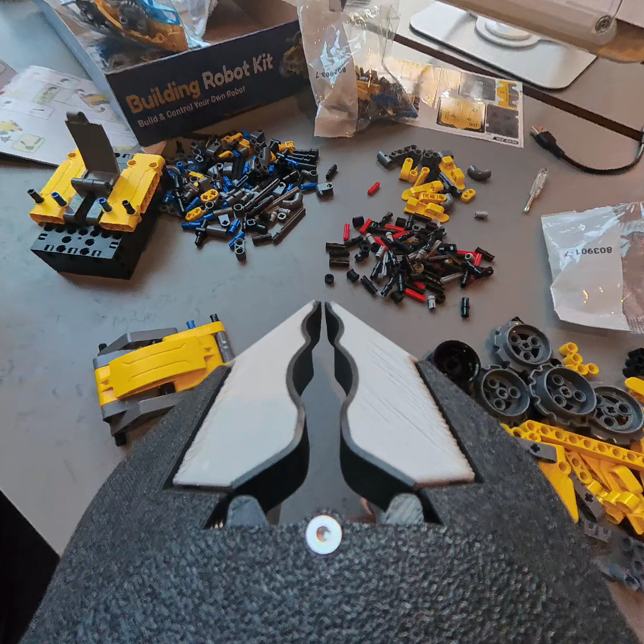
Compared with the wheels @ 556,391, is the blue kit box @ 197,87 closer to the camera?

no

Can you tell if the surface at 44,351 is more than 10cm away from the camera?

yes

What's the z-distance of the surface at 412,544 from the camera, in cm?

4.9cm

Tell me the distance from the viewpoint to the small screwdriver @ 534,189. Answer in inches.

11.5in

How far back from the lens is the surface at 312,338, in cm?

12.3cm

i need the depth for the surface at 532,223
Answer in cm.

27.8cm

